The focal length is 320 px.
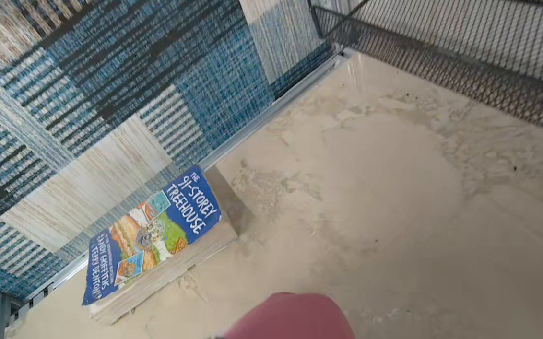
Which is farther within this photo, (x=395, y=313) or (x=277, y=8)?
(x=277, y=8)

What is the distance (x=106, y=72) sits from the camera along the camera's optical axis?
0.407 meters

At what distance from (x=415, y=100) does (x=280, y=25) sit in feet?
0.753

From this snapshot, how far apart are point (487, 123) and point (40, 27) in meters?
0.508

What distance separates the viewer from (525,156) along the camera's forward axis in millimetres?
359

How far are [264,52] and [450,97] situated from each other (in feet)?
0.870

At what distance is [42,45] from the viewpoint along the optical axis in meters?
0.349

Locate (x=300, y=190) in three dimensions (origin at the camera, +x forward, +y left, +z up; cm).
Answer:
(41.2, -3.2, -2.5)

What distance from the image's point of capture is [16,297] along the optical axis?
49.0 centimetres

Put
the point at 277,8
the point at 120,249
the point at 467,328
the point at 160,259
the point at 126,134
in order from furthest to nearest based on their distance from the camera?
the point at 277,8, the point at 126,134, the point at 120,249, the point at 160,259, the point at 467,328

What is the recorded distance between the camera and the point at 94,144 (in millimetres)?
443

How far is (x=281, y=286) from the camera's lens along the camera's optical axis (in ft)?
1.135

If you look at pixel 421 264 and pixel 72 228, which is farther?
pixel 72 228

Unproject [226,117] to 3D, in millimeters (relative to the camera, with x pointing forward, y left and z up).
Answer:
(558, 82, 84)

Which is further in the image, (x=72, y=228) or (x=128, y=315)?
(x=72, y=228)

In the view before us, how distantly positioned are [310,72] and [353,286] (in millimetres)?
397

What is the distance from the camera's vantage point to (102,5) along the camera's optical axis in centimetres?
36.8

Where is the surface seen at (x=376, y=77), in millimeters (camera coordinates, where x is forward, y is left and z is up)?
(487, -140, 118)

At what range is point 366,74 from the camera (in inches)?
19.59

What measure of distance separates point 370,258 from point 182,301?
0.211m

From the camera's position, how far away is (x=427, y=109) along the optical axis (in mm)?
427

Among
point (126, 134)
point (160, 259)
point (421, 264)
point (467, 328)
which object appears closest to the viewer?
point (467, 328)

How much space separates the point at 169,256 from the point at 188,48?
27.5cm
